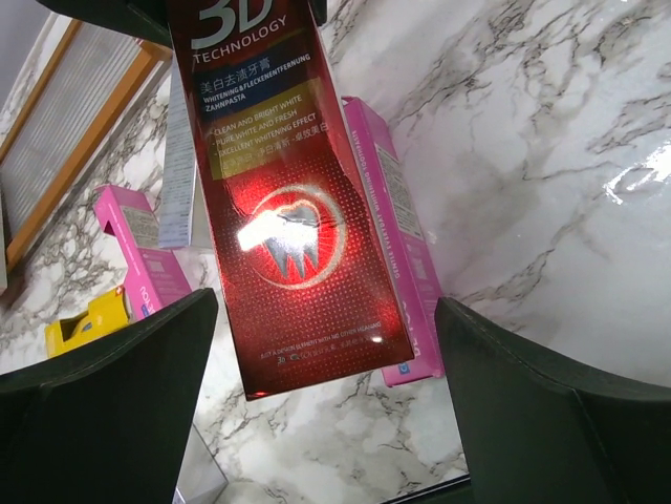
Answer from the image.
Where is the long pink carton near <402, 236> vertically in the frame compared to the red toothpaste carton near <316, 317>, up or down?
up

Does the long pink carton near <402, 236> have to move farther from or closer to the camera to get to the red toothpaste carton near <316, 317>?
closer

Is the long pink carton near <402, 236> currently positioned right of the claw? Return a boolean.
true

